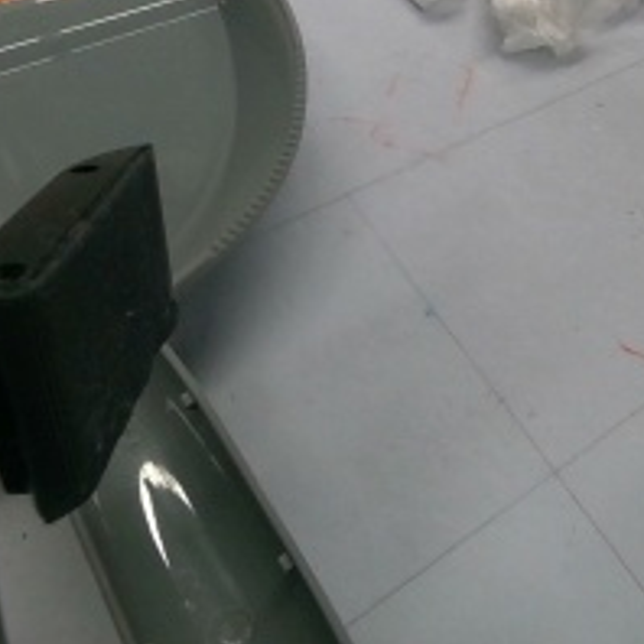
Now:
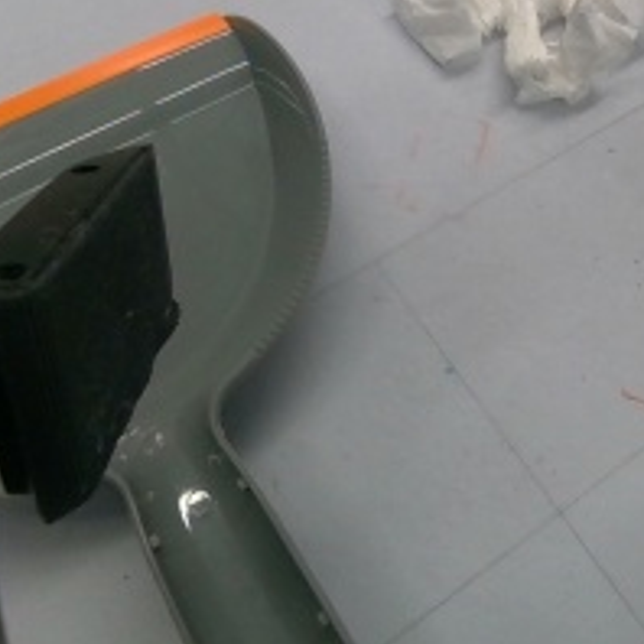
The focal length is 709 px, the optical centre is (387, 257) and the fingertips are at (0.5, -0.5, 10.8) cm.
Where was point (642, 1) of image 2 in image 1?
out of view
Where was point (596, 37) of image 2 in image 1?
out of view
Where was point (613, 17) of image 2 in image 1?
out of view
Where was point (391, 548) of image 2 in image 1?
[361, 507]
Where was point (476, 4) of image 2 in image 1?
out of view
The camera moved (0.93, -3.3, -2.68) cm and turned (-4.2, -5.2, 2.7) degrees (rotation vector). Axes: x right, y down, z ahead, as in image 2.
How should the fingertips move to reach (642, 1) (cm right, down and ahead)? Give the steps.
Match in image 1: out of view, so can't triangulate
Estimated depth ≈ 25.6 cm
Right of the camera = (x − centre x) × depth / focal length = (642 − 387) × 25.6 / 709 = 9.2 cm
Down from the camera = (y − centre y) × depth / focal length = (1 − 257) × 25.6 / 709 = -9.2 cm
Offset = (right, down, depth) − fingertips = (9.2, -9.2, 25.6) − (0.5, -0.5, 10.8) = (8.7, -8.7, 14.8) cm
Would the fingertips close on that exact spot? no
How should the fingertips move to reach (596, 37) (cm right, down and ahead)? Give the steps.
Match in image 1: out of view, so can't triangulate
Estimated depth ≈ 23.5 cm
Right of the camera = (x − centre x) × depth / focal length = (596 − 387) × 23.5 / 709 = 6.9 cm
Down from the camera = (y − centre y) × depth / focal length = (37 − 257) × 23.5 / 709 = -7.3 cm
Offset = (right, down, depth) − fingertips = (6.9, -7.3, 23.5) − (0.5, -0.5, 10.8) = (6.4, -6.8, 12.7) cm
Would the fingertips close on that exact spot? no
